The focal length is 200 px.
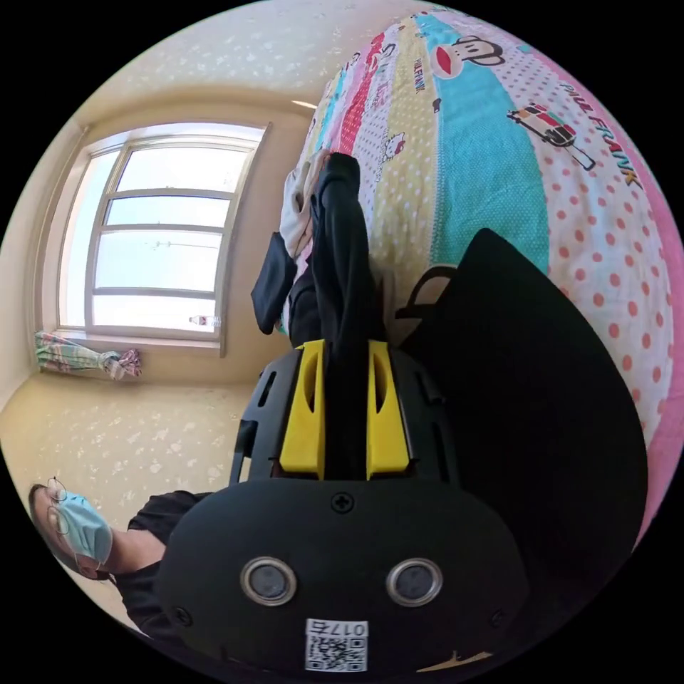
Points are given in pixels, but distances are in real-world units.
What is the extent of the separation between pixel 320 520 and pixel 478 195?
0.25m

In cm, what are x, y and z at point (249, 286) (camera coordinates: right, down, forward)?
(-69.9, -45.7, 135.0)

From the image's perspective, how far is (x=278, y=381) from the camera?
0.291ft

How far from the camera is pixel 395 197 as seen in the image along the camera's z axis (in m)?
0.22

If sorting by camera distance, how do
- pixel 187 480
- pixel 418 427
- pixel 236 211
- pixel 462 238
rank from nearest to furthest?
pixel 418 427, pixel 462 238, pixel 187 480, pixel 236 211

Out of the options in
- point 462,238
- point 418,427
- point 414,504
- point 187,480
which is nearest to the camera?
point 414,504

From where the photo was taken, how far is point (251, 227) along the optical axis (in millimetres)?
1198

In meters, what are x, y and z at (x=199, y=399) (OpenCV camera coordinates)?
(-1.057, 0.370, 1.220)

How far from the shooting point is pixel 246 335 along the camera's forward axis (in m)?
1.46

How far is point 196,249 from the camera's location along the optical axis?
3.975ft

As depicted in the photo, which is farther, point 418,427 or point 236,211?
point 236,211

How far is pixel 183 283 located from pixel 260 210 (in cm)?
83.0

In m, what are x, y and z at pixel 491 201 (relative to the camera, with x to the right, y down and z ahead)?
(0.134, -0.133, 0.121)

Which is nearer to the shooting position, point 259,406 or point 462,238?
point 259,406

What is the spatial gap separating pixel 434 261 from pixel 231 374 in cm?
168.5

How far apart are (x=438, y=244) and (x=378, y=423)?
0.19 m

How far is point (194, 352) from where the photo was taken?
1299mm

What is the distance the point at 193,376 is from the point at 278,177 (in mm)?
1678

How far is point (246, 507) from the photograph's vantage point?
0.04 m

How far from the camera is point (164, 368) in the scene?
1191 millimetres

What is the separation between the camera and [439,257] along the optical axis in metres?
0.17

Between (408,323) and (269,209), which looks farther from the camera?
(269,209)

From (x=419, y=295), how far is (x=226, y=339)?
1546 mm
